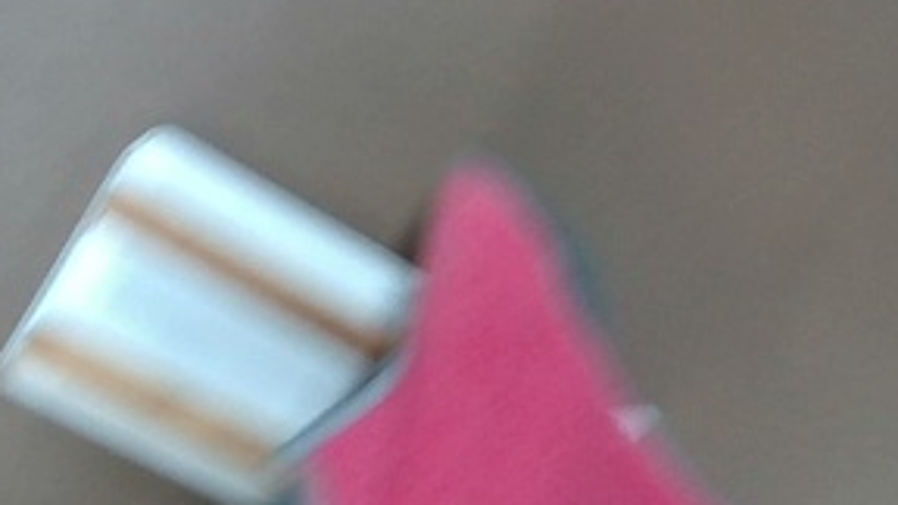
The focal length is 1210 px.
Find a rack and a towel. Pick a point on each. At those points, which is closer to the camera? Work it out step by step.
Rack: at (204, 310), depth: about 45.2 cm
Towel: at (497, 484), depth: about 39.2 cm
Comparison: 39.2 < 45.2
Closer: towel
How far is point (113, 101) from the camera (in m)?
0.445
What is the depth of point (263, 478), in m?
0.459
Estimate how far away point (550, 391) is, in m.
0.409
